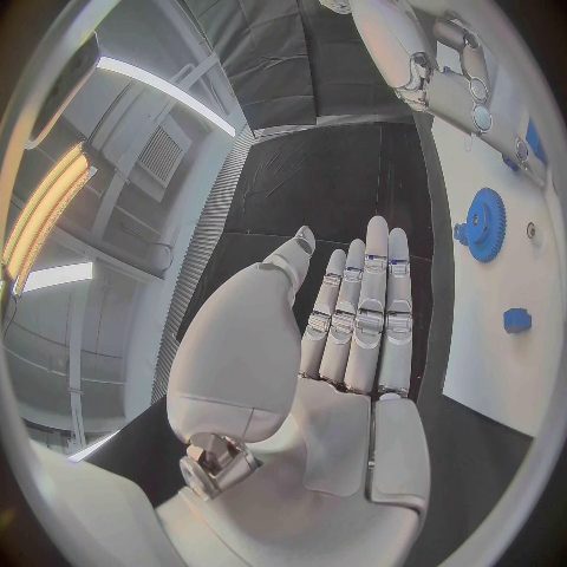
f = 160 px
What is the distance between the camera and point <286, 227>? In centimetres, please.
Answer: 89.2 cm.
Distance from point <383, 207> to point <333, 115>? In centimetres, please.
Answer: 80.0 cm.
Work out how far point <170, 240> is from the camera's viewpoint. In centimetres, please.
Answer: 164.2 cm.
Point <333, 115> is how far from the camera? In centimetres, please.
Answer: 92.7 cm.
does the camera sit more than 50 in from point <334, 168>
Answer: No.
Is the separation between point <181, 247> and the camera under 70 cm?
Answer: No.
